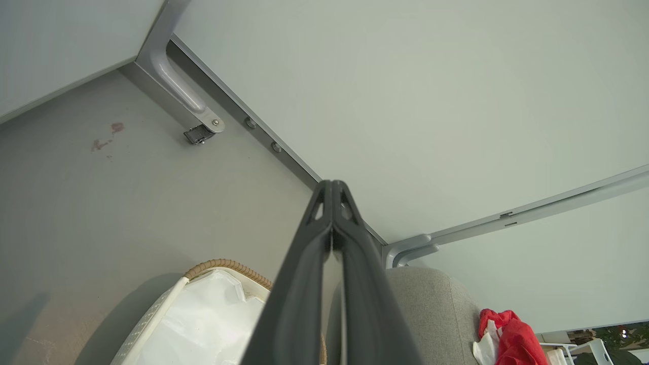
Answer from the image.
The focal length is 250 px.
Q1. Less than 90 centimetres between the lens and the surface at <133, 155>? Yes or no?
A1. Yes.

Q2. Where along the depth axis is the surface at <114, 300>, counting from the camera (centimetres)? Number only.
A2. 36.1

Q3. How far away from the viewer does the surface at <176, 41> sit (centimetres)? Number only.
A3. 56.7

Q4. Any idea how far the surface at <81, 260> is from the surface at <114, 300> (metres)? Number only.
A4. 0.078

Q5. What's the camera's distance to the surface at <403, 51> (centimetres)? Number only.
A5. 50.3

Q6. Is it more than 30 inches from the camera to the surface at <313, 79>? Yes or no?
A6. No.

